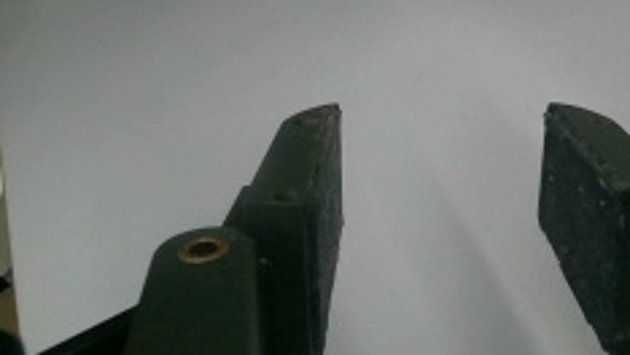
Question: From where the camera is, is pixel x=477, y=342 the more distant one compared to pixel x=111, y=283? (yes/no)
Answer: No

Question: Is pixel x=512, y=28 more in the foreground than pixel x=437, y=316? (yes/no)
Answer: No

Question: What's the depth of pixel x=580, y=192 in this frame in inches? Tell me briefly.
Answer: Close to 3.2 inches.

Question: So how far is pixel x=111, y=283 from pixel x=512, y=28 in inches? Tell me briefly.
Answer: Somewhere around 6.0 inches.

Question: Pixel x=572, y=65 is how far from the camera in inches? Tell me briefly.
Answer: Its depth is about 6.7 inches.

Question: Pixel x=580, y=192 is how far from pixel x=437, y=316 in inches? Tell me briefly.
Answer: ~3.1 inches

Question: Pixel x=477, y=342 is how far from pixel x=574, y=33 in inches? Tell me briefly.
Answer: Roughly 4.0 inches.

